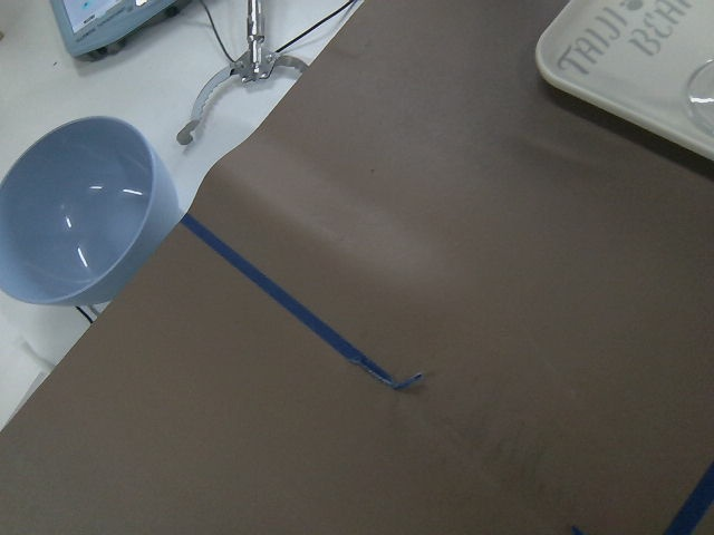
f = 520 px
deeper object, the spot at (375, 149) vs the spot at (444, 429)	the spot at (375, 149)
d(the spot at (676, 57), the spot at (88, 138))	0.531 m
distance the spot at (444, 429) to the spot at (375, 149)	0.216 m
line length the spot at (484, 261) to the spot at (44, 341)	0.489 m
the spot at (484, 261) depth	0.355 m
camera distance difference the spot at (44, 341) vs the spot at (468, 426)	0.246 m
